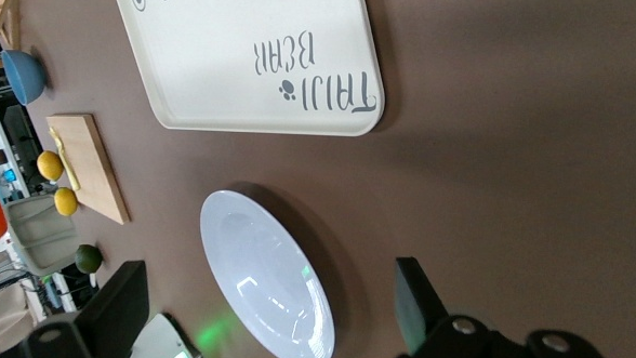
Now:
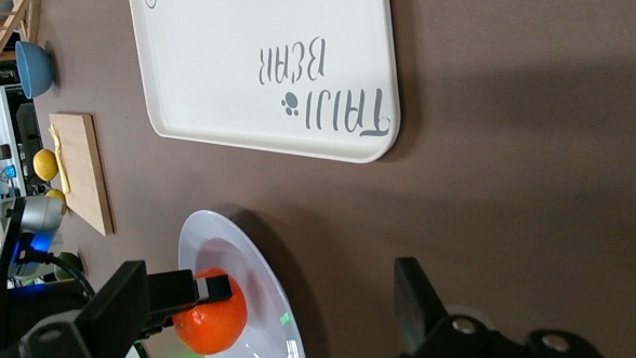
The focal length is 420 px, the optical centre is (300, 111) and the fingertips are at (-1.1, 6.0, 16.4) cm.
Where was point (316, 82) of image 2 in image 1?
[308, 70]
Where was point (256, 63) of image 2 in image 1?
[252, 56]
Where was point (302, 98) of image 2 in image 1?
[297, 85]
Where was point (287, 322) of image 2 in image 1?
[308, 274]
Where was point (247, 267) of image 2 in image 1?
[266, 234]
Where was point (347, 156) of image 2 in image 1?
[343, 131]
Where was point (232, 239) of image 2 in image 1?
[249, 212]
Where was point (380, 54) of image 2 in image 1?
[361, 43]
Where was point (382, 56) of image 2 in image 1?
[363, 44]
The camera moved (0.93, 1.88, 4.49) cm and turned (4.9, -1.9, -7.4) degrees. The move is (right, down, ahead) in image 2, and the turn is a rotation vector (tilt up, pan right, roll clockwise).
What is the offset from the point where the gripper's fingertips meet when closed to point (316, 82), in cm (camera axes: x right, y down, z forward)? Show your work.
Match in image 1: (308, 70)
Lens distortion: small
With the camera's turn undone = (308, 70) rotated by (-4.9, 1.9, 7.4) degrees = (325, 108)
Parallax in y = 108 − 82 = 26 px
Pixels from centre = 108 − 111 = -3 px
Depth = (focal length × move down − pixels from centre × move ahead) / parallax = (420 × 1.88 − (-3) × 4.49) / 26 = (789.6 − (-13.47)) / 26 = 803.07 / 26 = 30.9 cm
Right of the camera = (x − centre x) × depth / focal length = (316 − 300) × 30.9 / 420 = 1.2 cm
Down from the camera = (y − centre y) × depth / focal length = (82 − 111) × 30.9 / 420 = -2.1 cm
Offset = (right, down, depth) − fingertips = (1.2, -2.1, 30.9) − (-1.1, 6.0, 16.4) = (2.3, -8.1, 14.5) cm
Is that point where the fingertips would close? no
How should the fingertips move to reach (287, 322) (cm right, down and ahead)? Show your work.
Match in image 1: (308, 274)
Lens distortion: small
With the camera's turn undone = (308, 274) rotated by (-4.9, 1.9, 7.4) degrees = (298, 317)
Parallax in x = 298 − 287 = 11 px
Pixels from centre = 298 − 300 = -2 px
Depth = (focal length × move right − pixels from centre × move ahead) / parallax = (420 × 0.93 − (-2) × 4.49) / 11 = (390.6 − (-8.98)) / 11 = 399.58 / 11 = 36.3 cm
Right of the camera = (x − centre x) × depth / focal length = (287 − 300) × 36.3 / 420 = -1.1 cm
Down from the camera = (y − centre y) × depth / focal length = (322 − 111) × 36.3 / 420 = 18.2 cm
Offset = (right, down, depth) − fingertips = (-1.1, 18.2, 36.3) − (-1.1, 6.0, 16.4) = (0.0, 12.2, 19.9) cm
Is that point where the fingertips would close? no
